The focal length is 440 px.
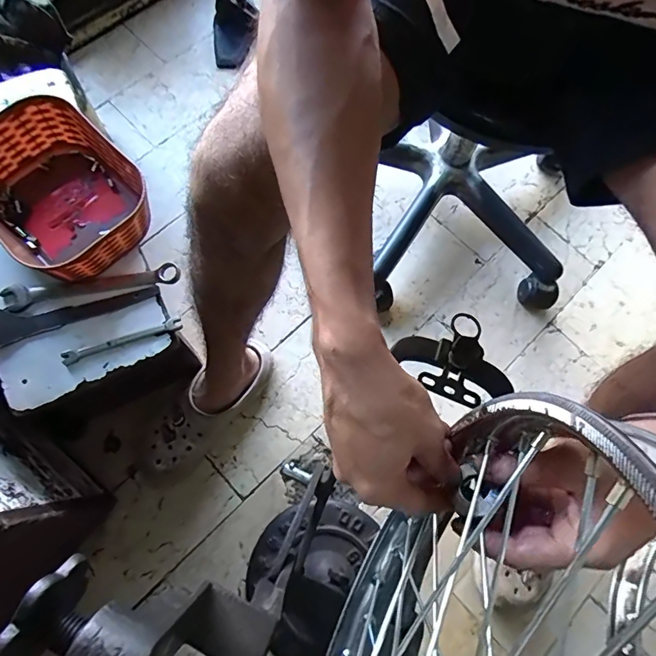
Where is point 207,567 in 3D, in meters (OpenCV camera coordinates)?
(-0.183, 0.359, 0.649)

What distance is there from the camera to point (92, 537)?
63.7cm

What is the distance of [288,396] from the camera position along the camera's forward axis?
0.73m

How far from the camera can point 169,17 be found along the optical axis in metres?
0.92

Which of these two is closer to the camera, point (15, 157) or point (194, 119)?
point (15, 157)

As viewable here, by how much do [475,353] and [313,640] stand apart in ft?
1.58

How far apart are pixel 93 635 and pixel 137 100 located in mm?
938

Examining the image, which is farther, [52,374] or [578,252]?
[578,252]

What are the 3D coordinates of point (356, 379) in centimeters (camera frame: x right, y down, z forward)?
(1.5, 2.8, 24.2)

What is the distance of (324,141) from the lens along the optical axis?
0.25 meters

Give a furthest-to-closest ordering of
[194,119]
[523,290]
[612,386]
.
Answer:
1. [194,119]
2. [523,290]
3. [612,386]

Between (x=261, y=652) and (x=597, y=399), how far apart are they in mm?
405

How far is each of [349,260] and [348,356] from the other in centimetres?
5.5

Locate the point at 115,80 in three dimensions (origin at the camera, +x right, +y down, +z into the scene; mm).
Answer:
(-429, -498, 853)

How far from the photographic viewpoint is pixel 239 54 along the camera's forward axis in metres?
0.93

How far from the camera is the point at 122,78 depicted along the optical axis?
855 mm

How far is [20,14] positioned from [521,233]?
32.76 inches

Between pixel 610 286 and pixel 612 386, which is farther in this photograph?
pixel 610 286

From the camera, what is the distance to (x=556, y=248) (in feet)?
2.81

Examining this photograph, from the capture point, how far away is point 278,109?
255 mm

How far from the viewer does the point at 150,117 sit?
33.90 inches

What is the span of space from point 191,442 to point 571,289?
721 mm

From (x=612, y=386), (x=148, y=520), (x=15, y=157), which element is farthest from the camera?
(x=148, y=520)
